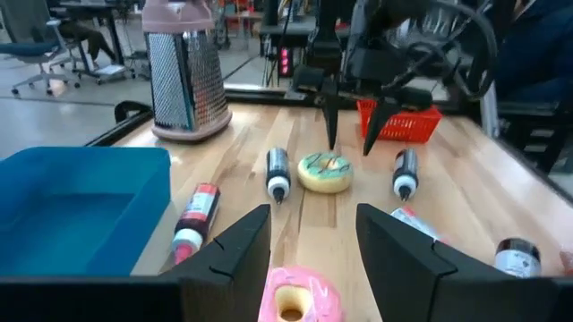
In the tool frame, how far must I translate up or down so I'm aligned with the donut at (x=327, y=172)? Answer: 0.093 m down
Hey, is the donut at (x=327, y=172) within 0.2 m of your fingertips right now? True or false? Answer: false
